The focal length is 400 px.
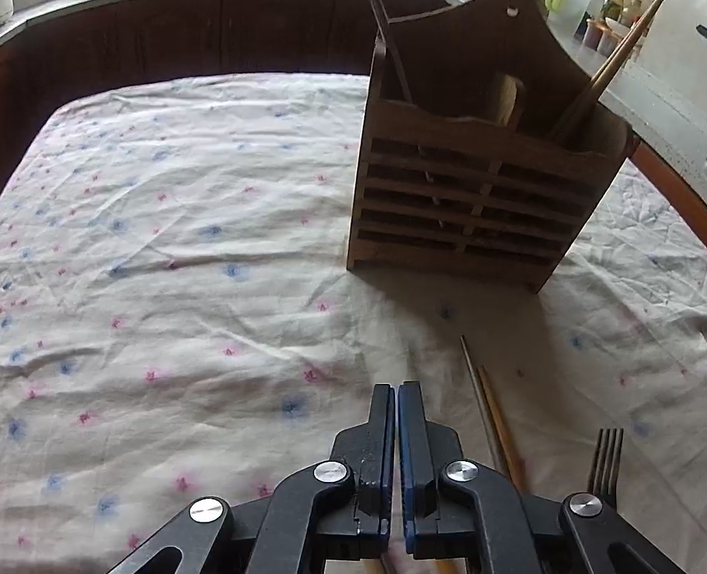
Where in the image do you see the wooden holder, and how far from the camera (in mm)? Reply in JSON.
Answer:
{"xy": [474, 204], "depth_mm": 217}

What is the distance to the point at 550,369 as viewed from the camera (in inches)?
8.89

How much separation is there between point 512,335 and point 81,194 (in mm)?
355

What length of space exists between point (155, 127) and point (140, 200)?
0.124 metres

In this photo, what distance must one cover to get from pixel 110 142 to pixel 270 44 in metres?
1.004

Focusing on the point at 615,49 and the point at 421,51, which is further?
the point at 615,49

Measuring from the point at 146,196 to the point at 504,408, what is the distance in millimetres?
295

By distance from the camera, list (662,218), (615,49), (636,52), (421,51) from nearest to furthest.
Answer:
(421,51)
(662,218)
(636,52)
(615,49)

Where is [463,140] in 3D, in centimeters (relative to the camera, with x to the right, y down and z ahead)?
(5.4, -7.3, 18.4)

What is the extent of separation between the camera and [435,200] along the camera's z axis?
0.218m

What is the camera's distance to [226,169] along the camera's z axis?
312mm

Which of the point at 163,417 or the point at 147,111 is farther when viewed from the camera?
the point at 147,111

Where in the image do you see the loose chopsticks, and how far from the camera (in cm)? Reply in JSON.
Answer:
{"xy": [496, 418], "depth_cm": 19.8}

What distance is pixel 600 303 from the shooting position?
26.7 centimetres

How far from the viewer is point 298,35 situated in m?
1.099

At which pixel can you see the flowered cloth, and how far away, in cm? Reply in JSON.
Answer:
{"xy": [148, 288], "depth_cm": 22.9}

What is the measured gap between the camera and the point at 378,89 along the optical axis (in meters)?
0.169

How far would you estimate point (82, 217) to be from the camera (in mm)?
262

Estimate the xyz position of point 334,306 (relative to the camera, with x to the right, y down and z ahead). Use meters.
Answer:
(-0.012, 0.011, 0.238)

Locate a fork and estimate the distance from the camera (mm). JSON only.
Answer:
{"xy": [604, 450], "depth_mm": 189}

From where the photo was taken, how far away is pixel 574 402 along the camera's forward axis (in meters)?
0.212
